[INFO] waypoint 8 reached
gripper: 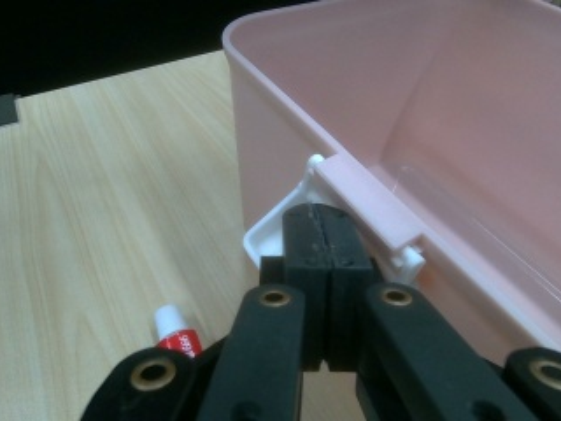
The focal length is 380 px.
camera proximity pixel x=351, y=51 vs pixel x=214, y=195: pixel x=351, y=51
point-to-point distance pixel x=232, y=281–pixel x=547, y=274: 189 millimetres
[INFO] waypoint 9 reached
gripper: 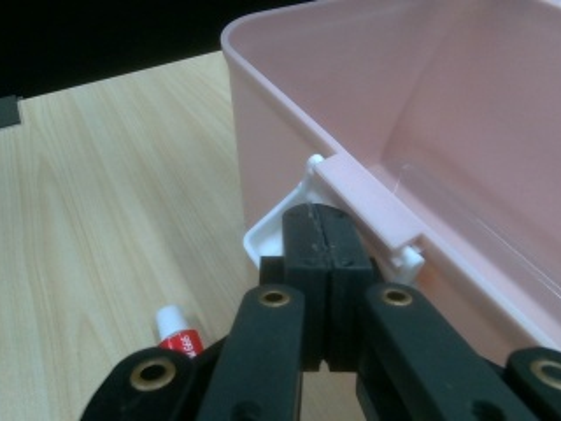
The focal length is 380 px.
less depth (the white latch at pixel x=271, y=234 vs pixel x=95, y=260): the white latch at pixel x=271, y=234
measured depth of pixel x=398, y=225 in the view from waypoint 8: 88 millimetres
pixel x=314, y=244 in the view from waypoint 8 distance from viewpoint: 79 millimetres
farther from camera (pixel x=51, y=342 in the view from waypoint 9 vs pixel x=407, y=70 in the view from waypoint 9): pixel x=407, y=70 in the view from waypoint 9
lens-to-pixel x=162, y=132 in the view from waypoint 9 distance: 308 millimetres
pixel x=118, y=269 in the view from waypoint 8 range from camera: 224 millimetres
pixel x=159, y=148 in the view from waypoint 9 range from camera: 296 millimetres
